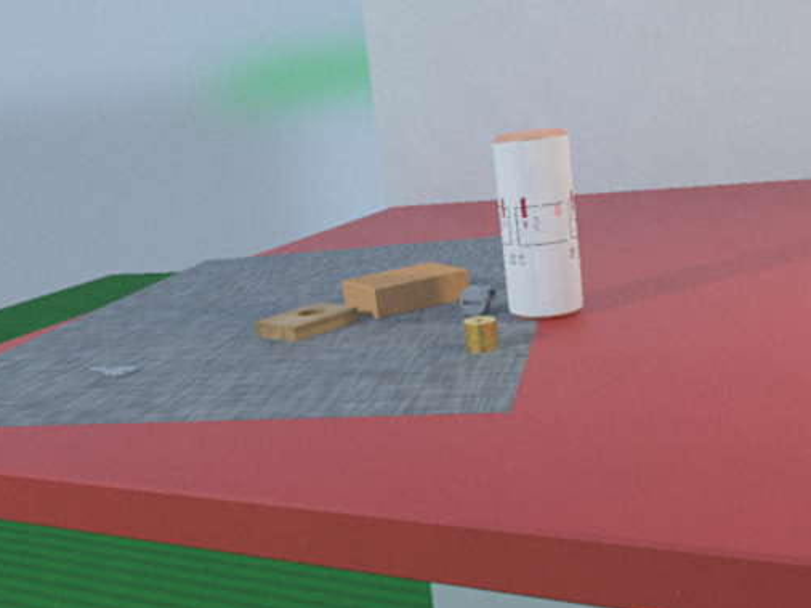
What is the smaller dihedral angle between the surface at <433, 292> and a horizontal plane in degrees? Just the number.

90

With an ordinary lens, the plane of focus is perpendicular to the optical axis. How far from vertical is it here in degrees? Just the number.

12

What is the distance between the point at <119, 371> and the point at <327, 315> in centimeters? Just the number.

16.1

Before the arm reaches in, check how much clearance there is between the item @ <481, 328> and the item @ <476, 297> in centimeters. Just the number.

7.4

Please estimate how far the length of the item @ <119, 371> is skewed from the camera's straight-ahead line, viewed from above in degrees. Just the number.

54

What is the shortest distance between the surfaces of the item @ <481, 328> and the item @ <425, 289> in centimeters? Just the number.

12.7

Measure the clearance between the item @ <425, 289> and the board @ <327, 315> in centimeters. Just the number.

1.3

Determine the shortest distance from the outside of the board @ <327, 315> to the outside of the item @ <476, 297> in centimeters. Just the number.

8.3

